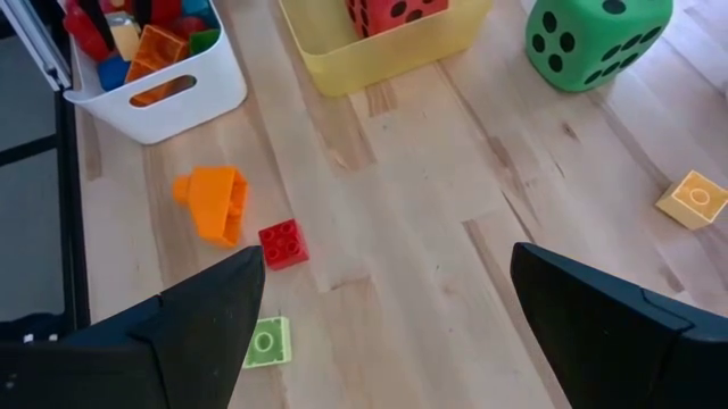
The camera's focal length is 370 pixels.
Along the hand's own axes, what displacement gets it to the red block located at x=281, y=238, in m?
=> left 0.075 meters, down 0.076 meters, forward 0.173 meters
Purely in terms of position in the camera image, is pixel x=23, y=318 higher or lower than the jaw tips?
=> lower
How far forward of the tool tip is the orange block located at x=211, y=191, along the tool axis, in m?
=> 0.192 meters
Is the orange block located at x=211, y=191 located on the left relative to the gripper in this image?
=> yes
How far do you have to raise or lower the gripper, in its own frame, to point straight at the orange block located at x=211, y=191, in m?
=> down 0.043 meters
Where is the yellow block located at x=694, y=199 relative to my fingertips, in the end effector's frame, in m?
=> right 0.242 meters, down 0.040 meters, forward 0.167 meters
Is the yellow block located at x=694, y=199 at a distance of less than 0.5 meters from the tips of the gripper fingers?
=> yes
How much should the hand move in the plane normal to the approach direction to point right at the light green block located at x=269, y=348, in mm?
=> left 77 millimeters, down 135 millimeters
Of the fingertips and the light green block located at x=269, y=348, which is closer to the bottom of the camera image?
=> the light green block located at x=269, y=348
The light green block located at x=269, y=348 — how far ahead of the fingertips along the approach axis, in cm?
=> 11.5 centimeters
